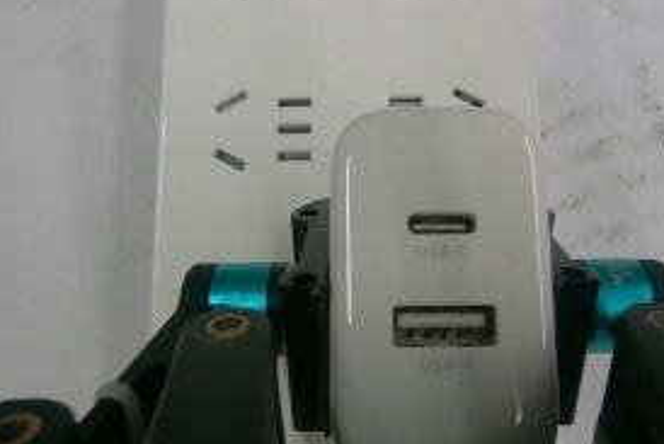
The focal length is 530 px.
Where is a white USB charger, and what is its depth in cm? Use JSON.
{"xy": [444, 297], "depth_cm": 8.3}
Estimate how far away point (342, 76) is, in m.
0.120
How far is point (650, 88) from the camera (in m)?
0.152
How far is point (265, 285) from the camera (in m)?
0.092
